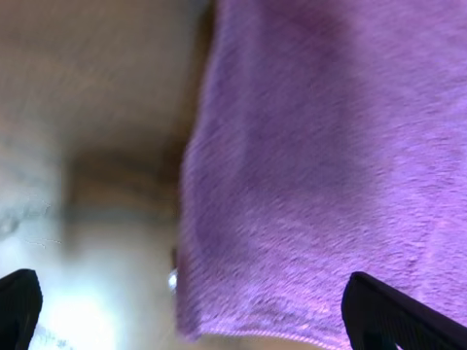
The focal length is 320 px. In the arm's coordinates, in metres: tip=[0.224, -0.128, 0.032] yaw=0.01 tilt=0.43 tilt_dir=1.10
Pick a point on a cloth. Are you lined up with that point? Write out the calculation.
Cloth: pixel (340, 170)
Where the gripper would land: (165, 244)
Error right in the picture ≈ 0.082 m
Error up in the picture ≈ 0.032 m
Picture right, in the arm's axes = (cos(yaw), sin(yaw)) = (cos(0.01), sin(0.01)) = (1.000, 0.010)
Picture up, in the arm's axes = (-sin(yaw), cos(yaw)) = (-0.010, 1.000)
Move = error right * picture right + error up * picture up = 0.082 * (1.000, 0.010) + 0.032 * (-0.010, 1.000) = (0.082, 0.033) m
Goal = tip + move = (0.224, -0.128) + (0.082, 0.033) = (0.306, -0.095) m
Length of the move = sqrt(0.082^2 + 0.033^2) = 0.088 m
Lined up (within 0.02 m)? 0.088 >= 0.02, so no
